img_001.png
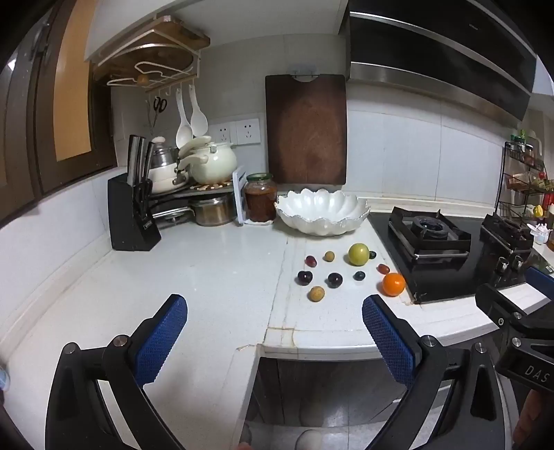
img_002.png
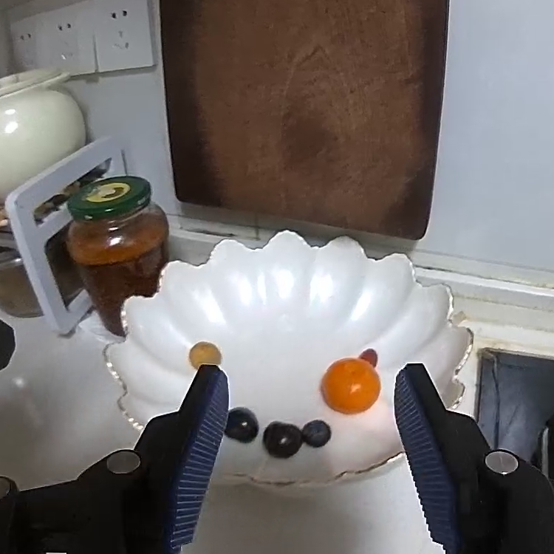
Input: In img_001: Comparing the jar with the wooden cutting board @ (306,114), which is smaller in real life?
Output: The jar.
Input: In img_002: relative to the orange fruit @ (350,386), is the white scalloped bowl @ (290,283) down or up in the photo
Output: Up.
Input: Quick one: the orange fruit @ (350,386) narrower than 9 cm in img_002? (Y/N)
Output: Y.
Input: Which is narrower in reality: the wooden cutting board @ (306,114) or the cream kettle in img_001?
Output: The cream kettle.
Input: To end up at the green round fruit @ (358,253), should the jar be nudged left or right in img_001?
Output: Right.
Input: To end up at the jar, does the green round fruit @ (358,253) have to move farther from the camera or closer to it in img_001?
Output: Farther.
